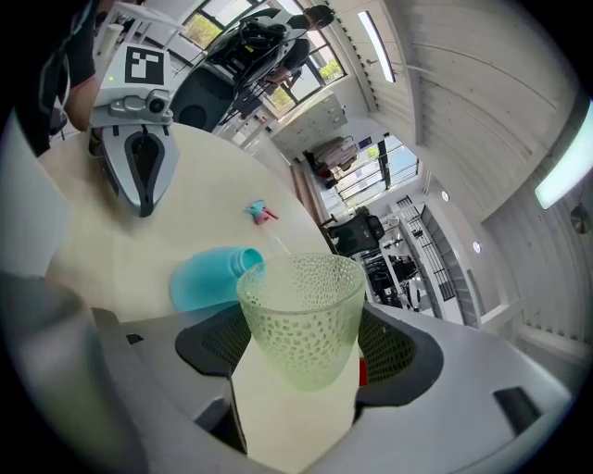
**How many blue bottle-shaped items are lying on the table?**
There is one.

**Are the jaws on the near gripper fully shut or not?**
No, they're open around the translucent cup.

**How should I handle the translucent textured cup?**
Grip gently, keep it upright

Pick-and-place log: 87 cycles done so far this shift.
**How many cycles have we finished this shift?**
We've finished 87 cycles this shift.

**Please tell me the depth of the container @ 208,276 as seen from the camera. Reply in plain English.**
Along the camera's viewing axis, the container @ 208,276 is 0.11 metres out.

